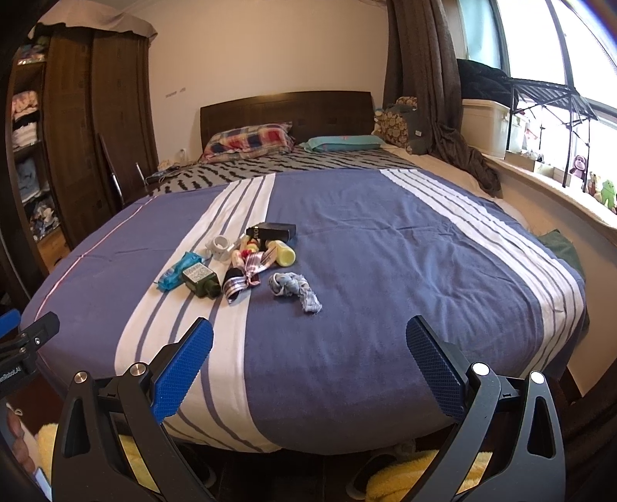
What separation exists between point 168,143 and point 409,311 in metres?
2.410

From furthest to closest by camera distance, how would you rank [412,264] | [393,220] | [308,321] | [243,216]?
[243,216], [393,220], [412,264], [308,321]

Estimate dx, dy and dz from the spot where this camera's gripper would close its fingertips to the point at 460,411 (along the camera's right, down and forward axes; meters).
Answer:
(0.050, 0.016, -0.075)

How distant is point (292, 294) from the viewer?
31.6 centimetres

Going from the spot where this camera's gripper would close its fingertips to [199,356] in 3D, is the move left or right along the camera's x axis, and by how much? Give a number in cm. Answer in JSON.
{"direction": "left", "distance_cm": 5.1}

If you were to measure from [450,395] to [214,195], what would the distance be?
88.3 cm

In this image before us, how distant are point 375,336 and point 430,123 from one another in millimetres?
1525

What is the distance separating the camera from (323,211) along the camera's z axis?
57.3 centimetres

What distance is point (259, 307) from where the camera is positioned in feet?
0.985

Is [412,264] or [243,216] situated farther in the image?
[243,216]

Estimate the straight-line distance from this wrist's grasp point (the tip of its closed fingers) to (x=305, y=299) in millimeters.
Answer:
170

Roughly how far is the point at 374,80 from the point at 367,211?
181.0 cm

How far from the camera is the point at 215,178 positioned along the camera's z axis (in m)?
1.131

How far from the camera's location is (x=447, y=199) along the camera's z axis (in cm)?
63.9

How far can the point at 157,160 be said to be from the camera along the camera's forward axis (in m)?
1.864

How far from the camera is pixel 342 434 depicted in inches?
8.73

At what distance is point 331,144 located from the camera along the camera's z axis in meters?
1.492

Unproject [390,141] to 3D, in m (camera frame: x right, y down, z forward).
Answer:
(0.641, -0.874, 1.623)

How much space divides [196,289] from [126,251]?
1.158ft

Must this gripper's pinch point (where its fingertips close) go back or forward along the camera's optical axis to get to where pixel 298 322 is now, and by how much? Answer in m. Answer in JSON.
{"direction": "forward", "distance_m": 0.147}

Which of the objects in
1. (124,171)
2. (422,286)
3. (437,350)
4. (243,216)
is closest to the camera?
(437,350)

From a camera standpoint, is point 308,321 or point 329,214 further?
point 329,214

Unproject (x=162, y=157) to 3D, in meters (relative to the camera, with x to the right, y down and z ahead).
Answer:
(-1.432, -0.946, 1.879)

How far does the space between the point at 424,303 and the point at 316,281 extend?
0.509ft

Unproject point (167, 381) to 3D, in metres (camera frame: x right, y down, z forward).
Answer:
(-0.050, 0.045, 0.065)

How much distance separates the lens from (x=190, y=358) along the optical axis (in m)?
0.085
